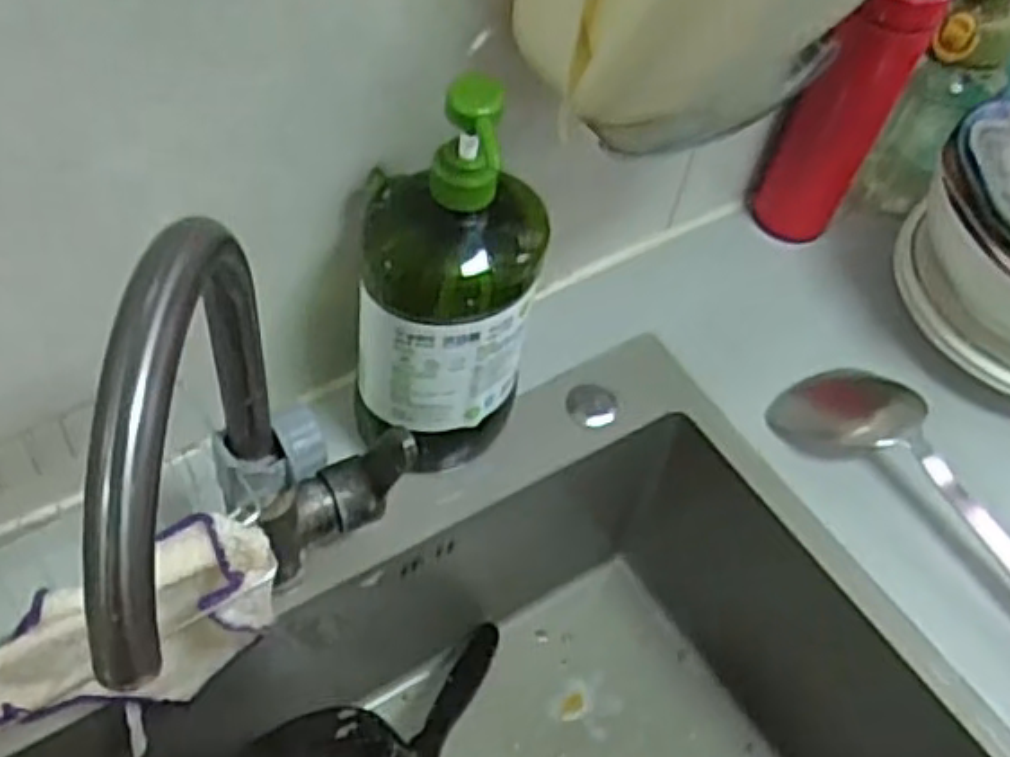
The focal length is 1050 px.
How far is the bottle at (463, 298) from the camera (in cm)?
62.9
